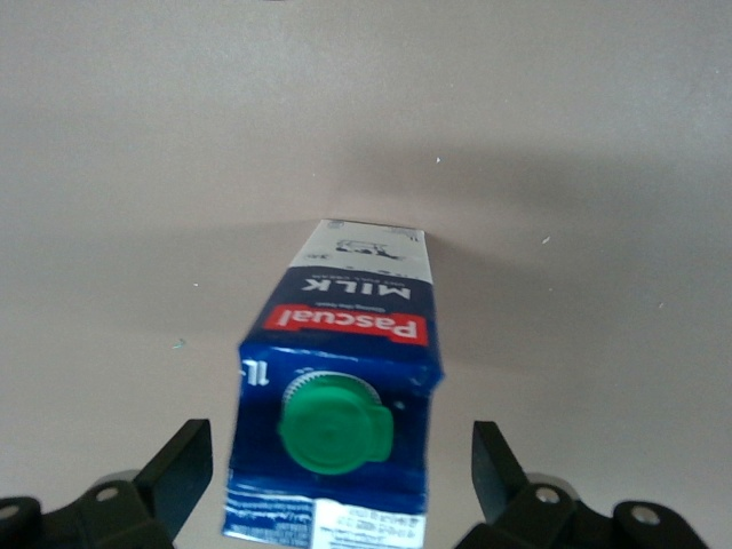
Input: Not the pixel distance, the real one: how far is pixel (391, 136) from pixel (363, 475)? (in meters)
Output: 0.222 m
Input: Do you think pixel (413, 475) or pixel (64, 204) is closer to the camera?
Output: Pixel (413, 475)
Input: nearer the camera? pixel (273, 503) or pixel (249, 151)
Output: Pixel (273, 503)
